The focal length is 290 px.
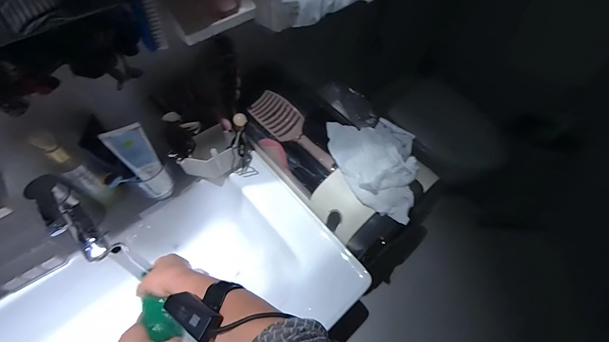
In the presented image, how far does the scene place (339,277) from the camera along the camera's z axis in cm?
49.9

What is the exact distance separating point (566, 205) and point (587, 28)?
63.3 cm

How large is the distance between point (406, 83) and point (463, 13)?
34.0cm

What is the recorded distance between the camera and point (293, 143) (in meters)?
0.598

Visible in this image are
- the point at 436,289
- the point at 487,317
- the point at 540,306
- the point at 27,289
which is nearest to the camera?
the point at 27,289

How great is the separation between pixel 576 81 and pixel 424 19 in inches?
23.75

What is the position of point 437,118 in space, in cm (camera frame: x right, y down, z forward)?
(62.3, -24.7, 137.7)

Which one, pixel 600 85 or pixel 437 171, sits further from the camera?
pixel 437 171

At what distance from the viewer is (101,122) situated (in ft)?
1.492

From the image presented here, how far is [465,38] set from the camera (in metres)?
1.237

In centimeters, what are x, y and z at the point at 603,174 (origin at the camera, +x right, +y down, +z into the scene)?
(100.9, 1.2, 99.4)

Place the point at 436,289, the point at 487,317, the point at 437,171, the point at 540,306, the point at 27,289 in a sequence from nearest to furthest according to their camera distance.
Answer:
the point at 27,289 < the point at 540,306 < the point at 487,317 < the point at 436,289 < the point at 437,171

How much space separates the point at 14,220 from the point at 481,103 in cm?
153.8

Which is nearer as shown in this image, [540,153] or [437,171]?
[540,153]

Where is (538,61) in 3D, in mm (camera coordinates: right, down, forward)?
(915, -428, 1155)

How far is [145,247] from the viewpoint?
0.610 m

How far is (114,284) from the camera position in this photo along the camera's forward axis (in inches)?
23.23

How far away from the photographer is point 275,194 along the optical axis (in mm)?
600

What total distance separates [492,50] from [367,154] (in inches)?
42.15

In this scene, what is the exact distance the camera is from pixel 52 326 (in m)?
0.534

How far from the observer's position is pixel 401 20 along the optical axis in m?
0.954

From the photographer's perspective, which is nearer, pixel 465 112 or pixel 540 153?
pixel 540 153

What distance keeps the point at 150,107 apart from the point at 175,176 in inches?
5.34
